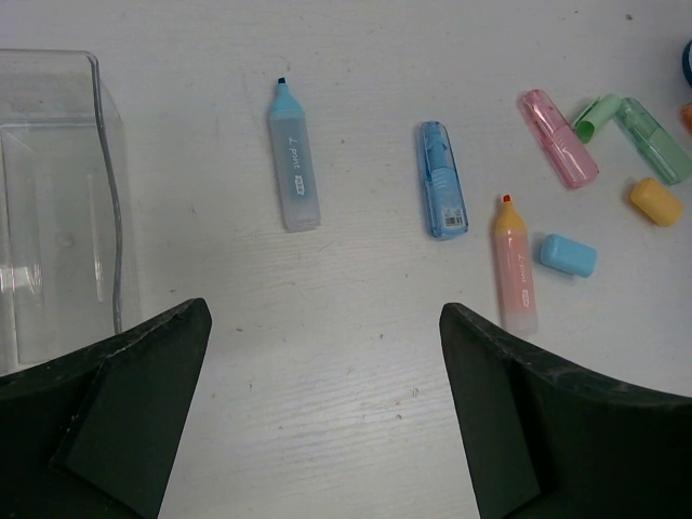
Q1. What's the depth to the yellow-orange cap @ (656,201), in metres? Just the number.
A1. 0.34

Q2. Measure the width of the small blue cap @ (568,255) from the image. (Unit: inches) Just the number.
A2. 1

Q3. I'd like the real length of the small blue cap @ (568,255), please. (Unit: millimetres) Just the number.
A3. 42

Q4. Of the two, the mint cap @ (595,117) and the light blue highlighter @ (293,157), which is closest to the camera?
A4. light blue highlighter

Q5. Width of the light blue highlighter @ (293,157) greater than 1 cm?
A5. yep

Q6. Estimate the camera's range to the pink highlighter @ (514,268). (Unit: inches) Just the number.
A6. 12

